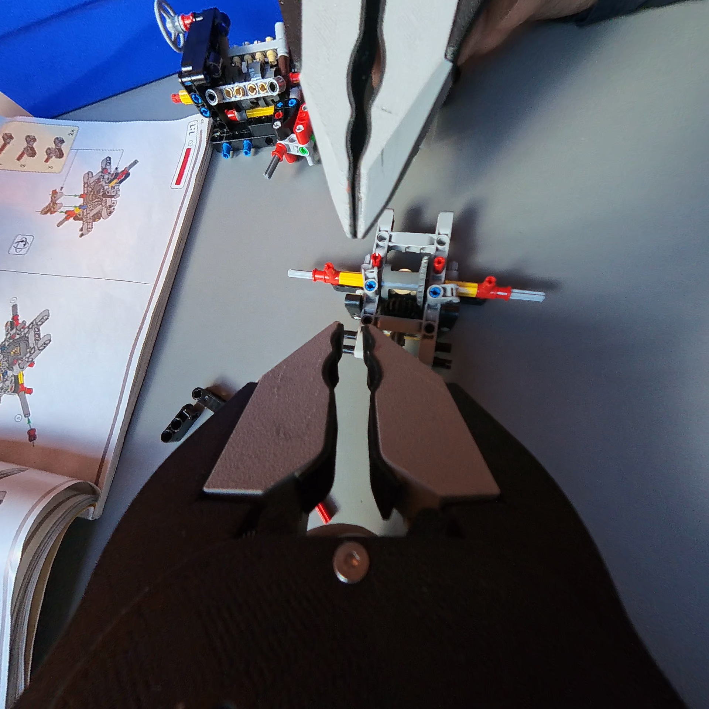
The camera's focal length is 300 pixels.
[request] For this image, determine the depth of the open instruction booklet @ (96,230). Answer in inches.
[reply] 8.3 in.
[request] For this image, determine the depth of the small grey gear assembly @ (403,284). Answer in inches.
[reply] 5.9 in.
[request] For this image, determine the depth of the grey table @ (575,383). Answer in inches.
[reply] 6.0 in.
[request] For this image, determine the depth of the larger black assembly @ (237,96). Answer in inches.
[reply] 7.3 in.
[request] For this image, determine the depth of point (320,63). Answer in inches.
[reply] 4.5 in.
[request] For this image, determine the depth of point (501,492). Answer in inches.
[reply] 2.5 in.
